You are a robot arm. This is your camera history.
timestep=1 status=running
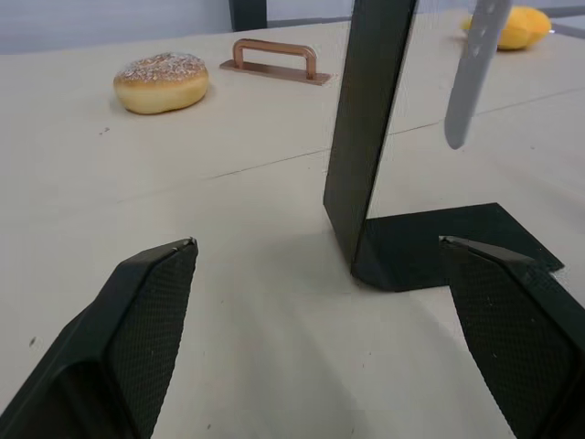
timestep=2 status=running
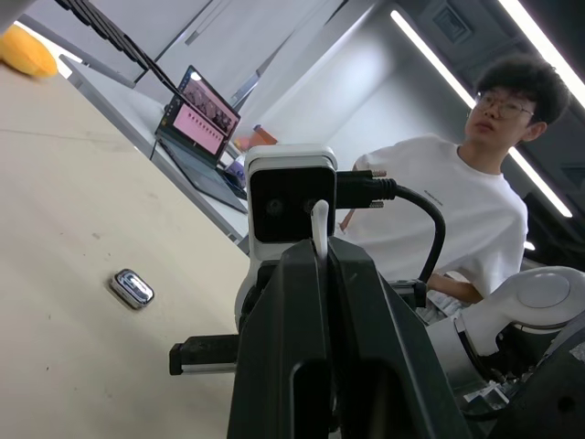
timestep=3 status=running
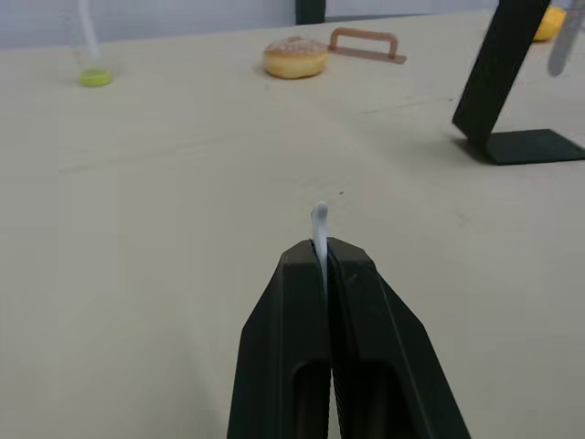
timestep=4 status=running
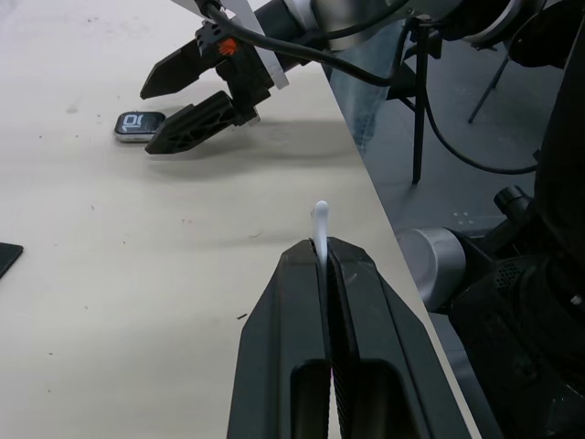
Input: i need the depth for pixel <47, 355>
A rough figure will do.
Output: 18 cm
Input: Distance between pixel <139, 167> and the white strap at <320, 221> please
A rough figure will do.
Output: 23 cm
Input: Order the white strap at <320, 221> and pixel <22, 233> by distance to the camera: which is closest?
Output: The white strap at <320, 221>
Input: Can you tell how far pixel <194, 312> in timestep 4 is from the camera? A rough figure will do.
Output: 20 cm
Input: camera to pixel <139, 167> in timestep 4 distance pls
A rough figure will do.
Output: 28 cm
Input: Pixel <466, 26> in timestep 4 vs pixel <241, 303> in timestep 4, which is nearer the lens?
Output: Pixel <241, 303> in timestep 4
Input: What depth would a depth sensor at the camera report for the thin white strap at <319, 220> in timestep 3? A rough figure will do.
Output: 9 cm
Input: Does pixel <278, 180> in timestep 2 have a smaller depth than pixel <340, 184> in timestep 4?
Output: Yes
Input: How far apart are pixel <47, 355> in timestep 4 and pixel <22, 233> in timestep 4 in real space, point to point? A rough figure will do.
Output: 9 cm
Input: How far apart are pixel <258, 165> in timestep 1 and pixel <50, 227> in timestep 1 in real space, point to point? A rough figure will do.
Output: 14 cm
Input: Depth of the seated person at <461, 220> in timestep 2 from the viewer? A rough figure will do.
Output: 91 cm
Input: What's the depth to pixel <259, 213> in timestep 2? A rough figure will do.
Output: 17 cm
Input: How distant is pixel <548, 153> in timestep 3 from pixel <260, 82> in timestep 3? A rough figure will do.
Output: 31 cm
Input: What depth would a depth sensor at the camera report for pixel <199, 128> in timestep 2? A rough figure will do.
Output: 115 cm
